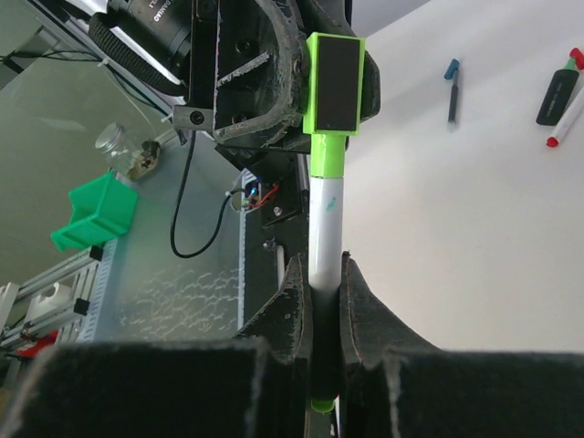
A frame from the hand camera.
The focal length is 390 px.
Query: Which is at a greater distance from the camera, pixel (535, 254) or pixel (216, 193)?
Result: That's pixel (216, 193).
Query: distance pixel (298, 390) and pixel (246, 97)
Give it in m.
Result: Approximately 0.140 m.
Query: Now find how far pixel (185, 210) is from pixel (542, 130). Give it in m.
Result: Roughly 0.608 m in a straight line.
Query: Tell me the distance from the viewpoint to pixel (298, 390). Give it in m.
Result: It's about 0.050 m away.
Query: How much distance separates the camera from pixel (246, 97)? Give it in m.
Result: 0.168 m or so.
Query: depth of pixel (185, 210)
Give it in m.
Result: Depth: 0.775 m.
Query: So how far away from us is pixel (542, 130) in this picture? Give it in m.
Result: Somewhere near 0.432 m.
